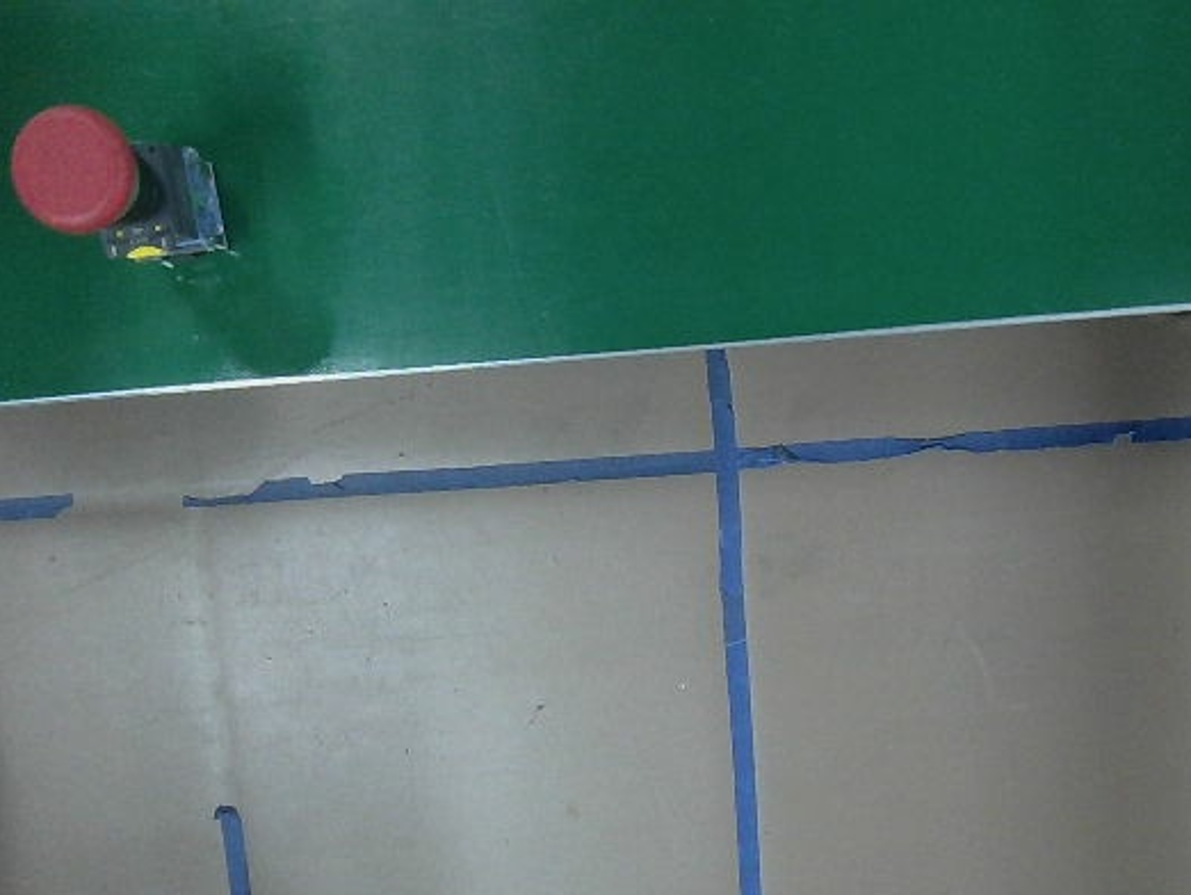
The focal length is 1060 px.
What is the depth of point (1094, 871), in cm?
50.6
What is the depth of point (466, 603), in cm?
49.3
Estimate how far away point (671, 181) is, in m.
0.392
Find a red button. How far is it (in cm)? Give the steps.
Position in the image: (76, 170)
Edge pixels: (32, 212), (118, 127)
Size in pixels = sqrt((118 - 32)**2 + (212 - 127)**2) = 121 px
Actual size ~ 3.9 cm
Depth = focal length * actual size / size in pixels = 1060 * 3.9 / 121 = 34.2 cm
